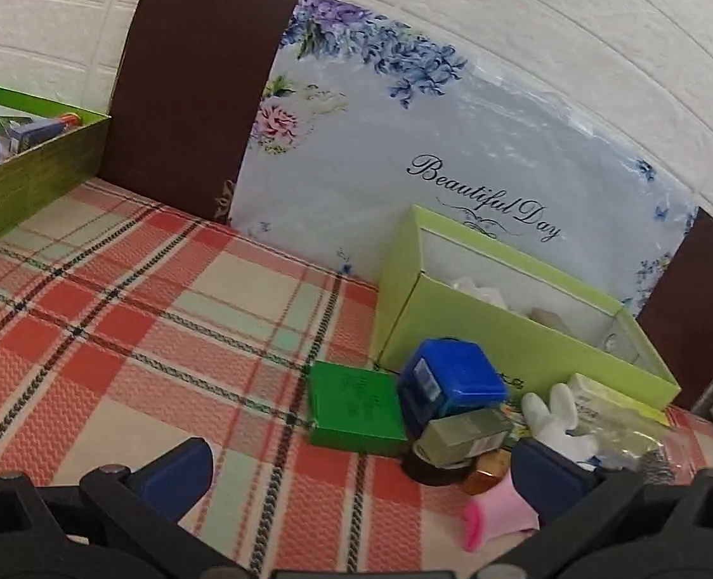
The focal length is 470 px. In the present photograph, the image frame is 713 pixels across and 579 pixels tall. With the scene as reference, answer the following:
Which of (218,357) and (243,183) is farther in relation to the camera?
(243,183)

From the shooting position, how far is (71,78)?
441 millimetres

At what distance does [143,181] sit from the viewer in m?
0.48

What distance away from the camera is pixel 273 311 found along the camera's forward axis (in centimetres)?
38.7

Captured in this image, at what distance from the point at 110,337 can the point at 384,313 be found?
226 mm

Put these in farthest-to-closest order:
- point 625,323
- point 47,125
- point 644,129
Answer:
point 625,323 > point 644,129 > point 47,125

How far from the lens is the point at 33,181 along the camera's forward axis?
34.4 cm

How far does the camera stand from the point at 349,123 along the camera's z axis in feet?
1.43

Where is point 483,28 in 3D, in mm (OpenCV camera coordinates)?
(124, -263, 406)

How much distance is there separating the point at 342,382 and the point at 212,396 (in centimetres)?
8.8

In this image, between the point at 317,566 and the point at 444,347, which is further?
the point at 444,347

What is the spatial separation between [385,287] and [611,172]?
10.71 inches

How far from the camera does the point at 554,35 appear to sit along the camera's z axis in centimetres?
40.1

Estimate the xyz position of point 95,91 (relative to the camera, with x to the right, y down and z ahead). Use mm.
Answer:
(-297, -233, 447)

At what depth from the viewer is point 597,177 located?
442 millimetres

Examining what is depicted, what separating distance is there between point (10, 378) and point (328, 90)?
1.180ft

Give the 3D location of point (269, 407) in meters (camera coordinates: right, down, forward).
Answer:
(-0.057, 0.077, 0.299)

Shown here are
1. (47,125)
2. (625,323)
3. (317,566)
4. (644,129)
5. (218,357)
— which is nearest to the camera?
(317,566)

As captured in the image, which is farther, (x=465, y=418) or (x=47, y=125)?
(x=47, y=125)

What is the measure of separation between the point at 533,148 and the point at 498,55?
0.335 ft

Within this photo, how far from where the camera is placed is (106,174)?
478mm

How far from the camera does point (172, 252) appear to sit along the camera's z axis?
1.324 feet

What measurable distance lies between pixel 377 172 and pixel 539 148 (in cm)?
16.6
